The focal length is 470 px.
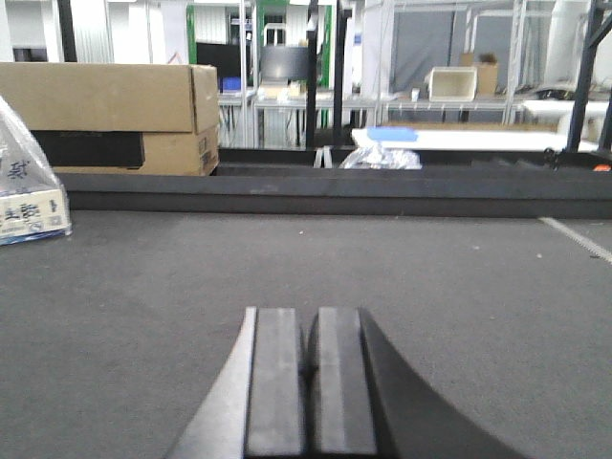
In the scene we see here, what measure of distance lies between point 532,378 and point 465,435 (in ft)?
1.48

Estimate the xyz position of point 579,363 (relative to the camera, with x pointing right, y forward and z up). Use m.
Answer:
(0.279, 0.483, -0.153)

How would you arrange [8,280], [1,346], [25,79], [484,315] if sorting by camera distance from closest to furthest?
[1,346]
[484,315]
[8,280]
[25,79]

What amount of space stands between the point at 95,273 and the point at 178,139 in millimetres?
355

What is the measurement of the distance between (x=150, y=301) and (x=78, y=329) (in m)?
0.09

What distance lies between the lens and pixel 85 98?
90.6 cm

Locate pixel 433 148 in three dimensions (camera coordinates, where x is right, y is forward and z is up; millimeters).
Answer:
(481, 1777, 245)

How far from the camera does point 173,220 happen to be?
35.36 inches

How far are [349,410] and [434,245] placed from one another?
735 millimetres

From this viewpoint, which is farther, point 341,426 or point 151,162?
point 151,162

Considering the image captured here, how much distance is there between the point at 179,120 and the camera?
0.92 metres

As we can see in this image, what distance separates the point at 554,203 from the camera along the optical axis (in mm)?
932

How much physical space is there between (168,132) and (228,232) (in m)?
0.25

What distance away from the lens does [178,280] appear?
0.66 metres

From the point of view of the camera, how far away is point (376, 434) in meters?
0.08

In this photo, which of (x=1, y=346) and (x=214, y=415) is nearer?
(x=214, y=415)

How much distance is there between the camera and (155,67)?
89.7cm

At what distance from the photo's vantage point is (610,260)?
0.73m

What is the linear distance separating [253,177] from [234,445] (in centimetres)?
86.2

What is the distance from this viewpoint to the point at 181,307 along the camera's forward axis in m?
0.59

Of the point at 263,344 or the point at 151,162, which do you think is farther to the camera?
the point at 151,162

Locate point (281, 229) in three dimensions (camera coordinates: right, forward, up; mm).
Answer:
(-43, 853, -29)

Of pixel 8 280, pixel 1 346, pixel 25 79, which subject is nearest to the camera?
pixel 1 346
